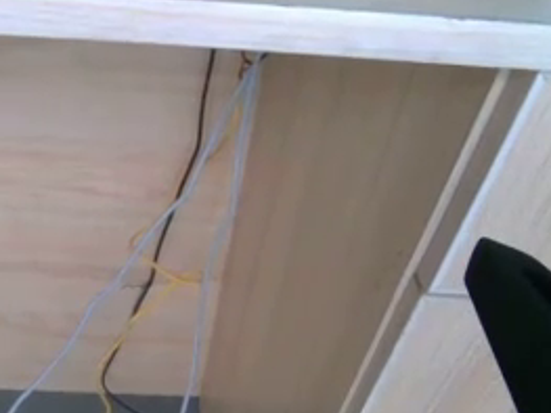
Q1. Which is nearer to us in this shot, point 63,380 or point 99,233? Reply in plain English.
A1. Point 99,233 is nearer the lens.

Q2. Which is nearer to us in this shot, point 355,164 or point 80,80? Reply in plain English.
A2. Point 355,164 is nearer the lens.

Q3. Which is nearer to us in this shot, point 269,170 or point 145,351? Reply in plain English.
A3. Point 269,170 is nearer the lens.

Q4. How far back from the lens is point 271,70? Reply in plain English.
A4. It's 30.1 inches away.

